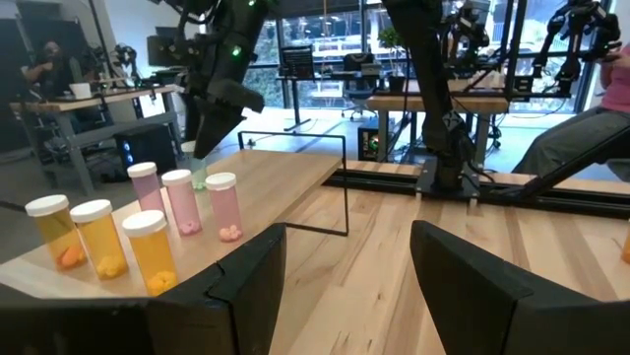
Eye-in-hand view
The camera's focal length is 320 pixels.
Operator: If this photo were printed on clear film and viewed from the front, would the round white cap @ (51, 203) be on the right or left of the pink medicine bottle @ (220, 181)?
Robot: left
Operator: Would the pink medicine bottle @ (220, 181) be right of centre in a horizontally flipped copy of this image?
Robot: yes
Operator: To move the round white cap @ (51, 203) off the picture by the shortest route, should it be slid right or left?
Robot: left
